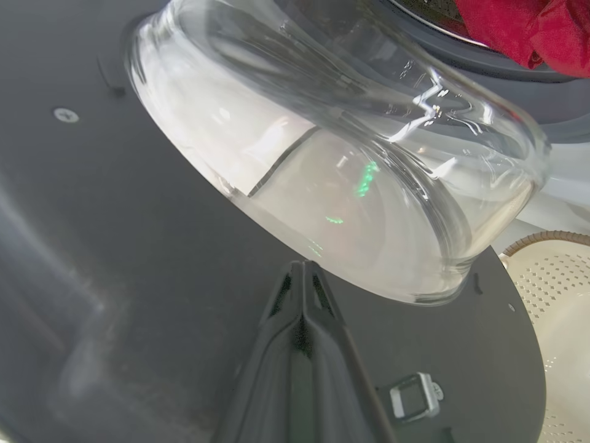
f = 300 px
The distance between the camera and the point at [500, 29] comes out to 28.3 centimetres.
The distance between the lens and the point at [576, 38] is 21.5 centimetres.
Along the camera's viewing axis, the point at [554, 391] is 40.2 centimetres out.
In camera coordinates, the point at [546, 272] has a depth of 42.2 centimetres.
